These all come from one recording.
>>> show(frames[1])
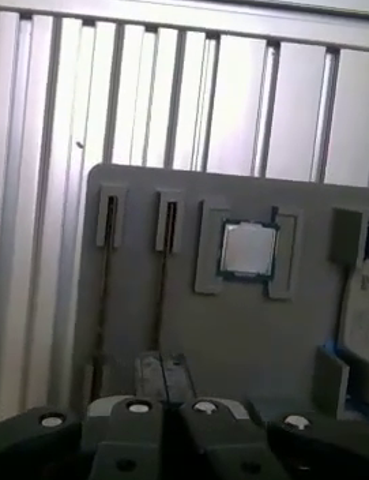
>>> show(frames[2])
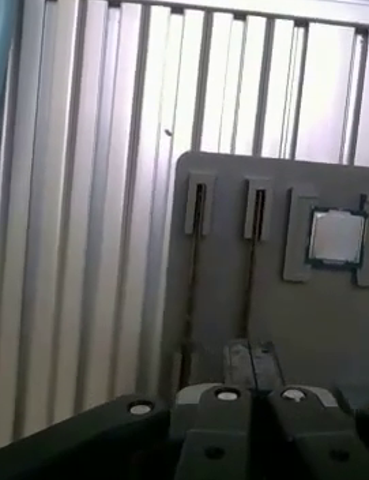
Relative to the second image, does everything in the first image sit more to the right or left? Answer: Left
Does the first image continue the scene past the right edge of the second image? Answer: Yes
